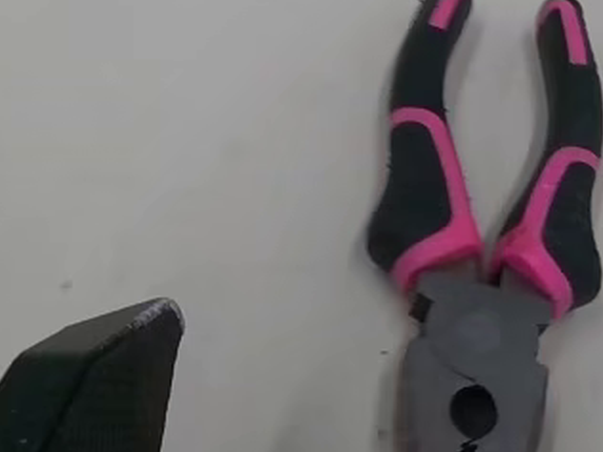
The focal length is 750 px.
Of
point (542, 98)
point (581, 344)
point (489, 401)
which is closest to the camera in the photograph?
point (489, 401)

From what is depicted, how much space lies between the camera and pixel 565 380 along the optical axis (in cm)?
14.8

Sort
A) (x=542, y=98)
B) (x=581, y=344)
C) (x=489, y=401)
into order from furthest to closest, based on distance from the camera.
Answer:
(x=542, y=98) > (x=581, y=344) > (x=489, y=401)

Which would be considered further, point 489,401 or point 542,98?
point 542,98

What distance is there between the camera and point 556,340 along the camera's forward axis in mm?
154

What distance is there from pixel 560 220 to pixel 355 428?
2.38 inches

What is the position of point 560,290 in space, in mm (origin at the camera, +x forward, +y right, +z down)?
(145, 52, 13)

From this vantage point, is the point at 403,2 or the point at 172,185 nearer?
the point at 172,185

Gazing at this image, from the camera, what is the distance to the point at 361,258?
0.539ft

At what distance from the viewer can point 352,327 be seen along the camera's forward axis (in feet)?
0.502

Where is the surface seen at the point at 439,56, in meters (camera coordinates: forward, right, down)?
(0.185, 0.034, -0.042)

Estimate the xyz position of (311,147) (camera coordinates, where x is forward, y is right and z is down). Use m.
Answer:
(0.183, 0.003, -0.019)

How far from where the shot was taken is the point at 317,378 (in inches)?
5.72

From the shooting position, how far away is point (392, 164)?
16.7 centimetres

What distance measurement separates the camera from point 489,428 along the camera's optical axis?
129 mm

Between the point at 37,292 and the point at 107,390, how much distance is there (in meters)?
0.081

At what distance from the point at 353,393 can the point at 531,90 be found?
0.105 metres

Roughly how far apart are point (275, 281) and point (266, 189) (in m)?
0.025

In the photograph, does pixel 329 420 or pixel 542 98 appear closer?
pixel 329 420

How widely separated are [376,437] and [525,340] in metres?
0.034

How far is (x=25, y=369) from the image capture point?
75 millimetres

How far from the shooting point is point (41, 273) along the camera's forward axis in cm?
15.4
